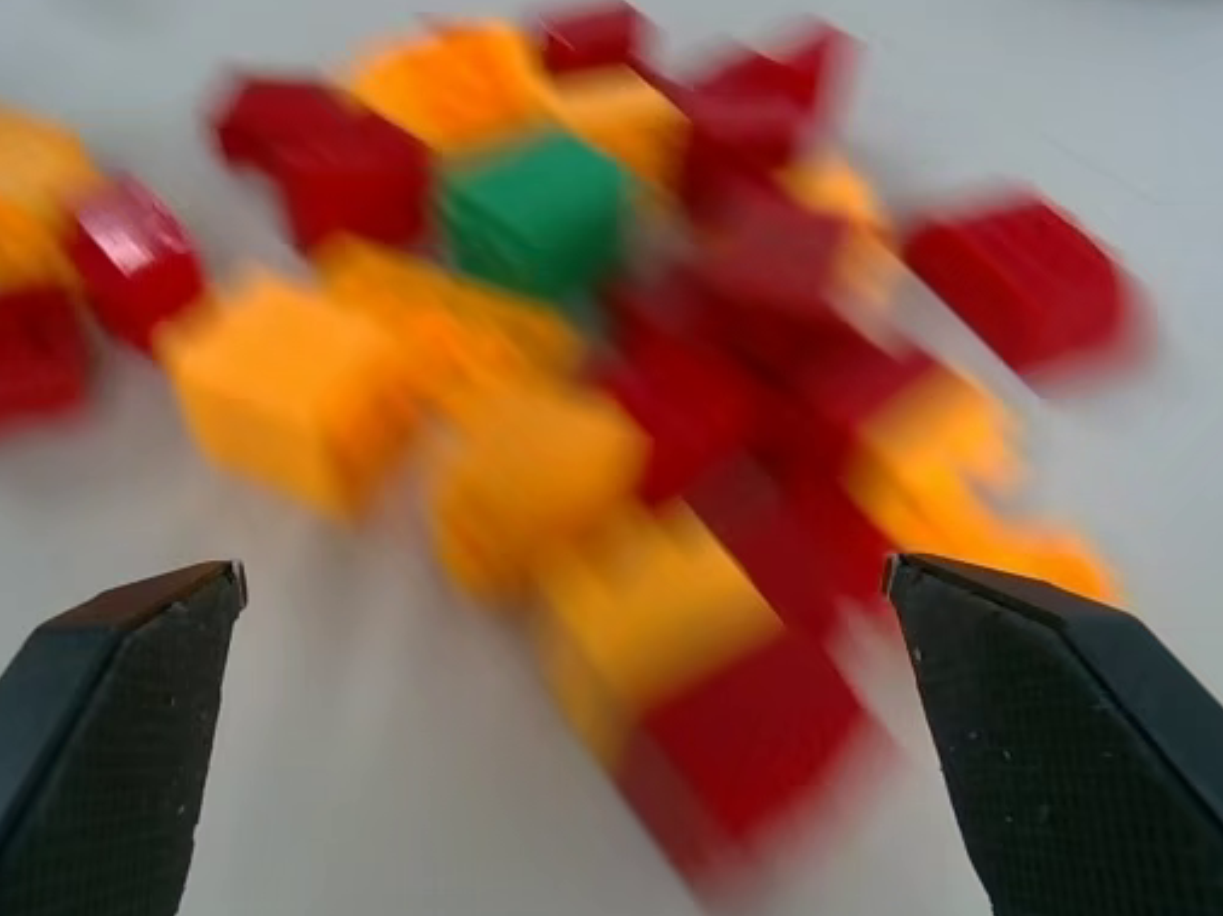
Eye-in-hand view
<question>Counting sideways only, which of the yellow brick at column 288, row 383 or the green block at column 535, row 213 sits farther from the right side of the frame?</question>
<answer>the yellow brick</answer>
<question>If we want the green block at column 535, row 213 and the yellow brick at column 288, row 383 less likely to touch, which way should the yellow brick at column 288, row 383 be nudged sideways in the picture, right or left?</question>
<answer>left</answer>
